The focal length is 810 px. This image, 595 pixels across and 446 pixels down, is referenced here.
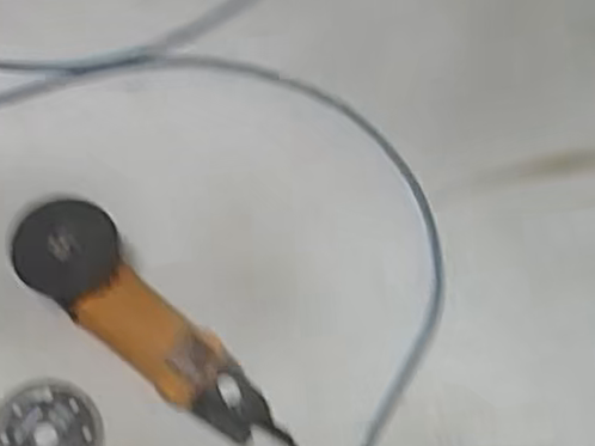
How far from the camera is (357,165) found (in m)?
0.85

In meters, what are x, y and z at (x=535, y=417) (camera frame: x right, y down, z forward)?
(0.221, 0.186, 0.821)

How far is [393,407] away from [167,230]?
0.895 feet

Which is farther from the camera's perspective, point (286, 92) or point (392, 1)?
point (392, 1)

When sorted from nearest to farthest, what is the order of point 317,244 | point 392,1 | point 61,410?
point 61,410 → point 317,244 → point 392,1

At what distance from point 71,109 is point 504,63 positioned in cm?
54.4

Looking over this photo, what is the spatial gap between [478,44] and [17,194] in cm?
59.4

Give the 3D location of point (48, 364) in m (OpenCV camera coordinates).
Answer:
(-0.227, 0.129, 0.714)

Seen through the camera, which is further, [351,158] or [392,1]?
[392,1]

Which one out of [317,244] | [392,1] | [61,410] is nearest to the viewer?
[61,410]

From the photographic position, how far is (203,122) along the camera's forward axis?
850mm

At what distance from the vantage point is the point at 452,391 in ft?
2.62

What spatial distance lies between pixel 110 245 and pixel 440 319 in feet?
1.09

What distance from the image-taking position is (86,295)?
67.6 cm

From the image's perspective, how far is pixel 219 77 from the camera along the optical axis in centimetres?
87.8

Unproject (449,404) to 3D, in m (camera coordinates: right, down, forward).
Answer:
(0.138, 0.170, 0.791)

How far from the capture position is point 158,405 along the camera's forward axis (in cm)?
70.9

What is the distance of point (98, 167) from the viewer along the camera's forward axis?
0.82 meters

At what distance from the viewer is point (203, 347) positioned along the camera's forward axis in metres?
0.70

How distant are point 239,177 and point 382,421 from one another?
277mm

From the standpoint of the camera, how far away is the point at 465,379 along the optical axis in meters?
0.81

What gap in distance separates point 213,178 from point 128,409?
255mm
